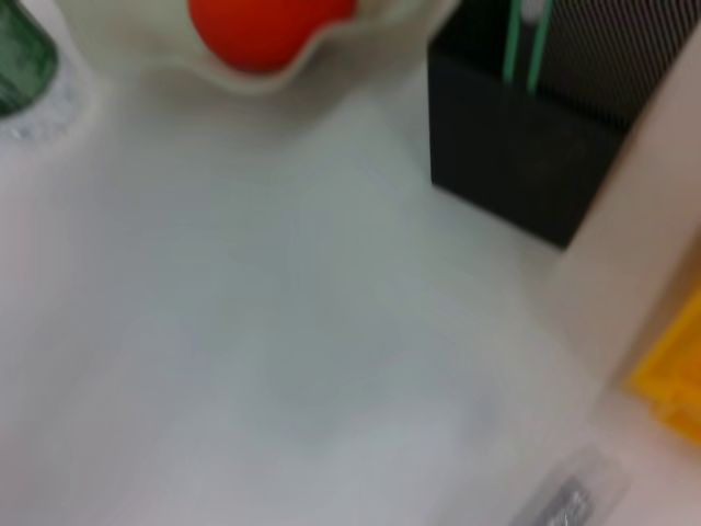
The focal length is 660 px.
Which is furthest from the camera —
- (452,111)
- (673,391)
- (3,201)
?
(3,201)

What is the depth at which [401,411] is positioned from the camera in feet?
0.96

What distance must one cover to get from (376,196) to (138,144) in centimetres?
13.1

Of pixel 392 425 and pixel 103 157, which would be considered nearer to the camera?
pixel 392 425

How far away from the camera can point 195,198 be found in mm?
338

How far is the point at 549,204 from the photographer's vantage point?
0.28 meters

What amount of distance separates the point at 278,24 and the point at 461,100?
0.11 m

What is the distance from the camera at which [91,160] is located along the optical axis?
1.157ft

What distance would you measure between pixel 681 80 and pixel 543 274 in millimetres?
124

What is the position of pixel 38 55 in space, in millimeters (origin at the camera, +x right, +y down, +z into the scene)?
(-151, -99, 317)

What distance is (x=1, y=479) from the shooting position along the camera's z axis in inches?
11.88

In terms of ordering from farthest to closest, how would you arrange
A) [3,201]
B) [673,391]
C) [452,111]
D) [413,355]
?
[3,201] > [413,355] > [452,111] > [673,391]

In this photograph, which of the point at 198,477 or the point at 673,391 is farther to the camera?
the point at 198,477

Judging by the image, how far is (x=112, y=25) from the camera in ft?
1.15

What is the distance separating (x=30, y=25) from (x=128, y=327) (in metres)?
0.15

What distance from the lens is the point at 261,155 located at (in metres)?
0.34

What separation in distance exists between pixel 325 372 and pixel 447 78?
0.14m

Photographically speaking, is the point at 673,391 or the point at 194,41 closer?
the point at 673,391

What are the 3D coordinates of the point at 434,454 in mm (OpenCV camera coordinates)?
(33, 81, 284)

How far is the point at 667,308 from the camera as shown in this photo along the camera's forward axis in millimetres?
294

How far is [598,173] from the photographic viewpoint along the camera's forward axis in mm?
242

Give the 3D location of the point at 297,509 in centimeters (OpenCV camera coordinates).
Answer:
(-2.6, 10.4, 28.3)

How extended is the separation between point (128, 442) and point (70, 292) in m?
0.08
